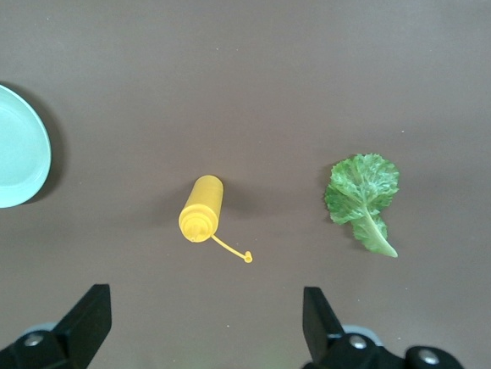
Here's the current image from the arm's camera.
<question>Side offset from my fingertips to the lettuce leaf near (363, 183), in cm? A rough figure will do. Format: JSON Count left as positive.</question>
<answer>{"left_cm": -22}</answer>
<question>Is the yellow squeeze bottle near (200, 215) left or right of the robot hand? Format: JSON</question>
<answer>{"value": "left"}</answer>
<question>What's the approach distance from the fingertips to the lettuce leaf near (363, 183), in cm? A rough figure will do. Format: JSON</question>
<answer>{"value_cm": 34}</answer>
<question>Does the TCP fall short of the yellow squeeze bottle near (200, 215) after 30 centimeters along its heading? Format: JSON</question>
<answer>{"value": false}</answer>
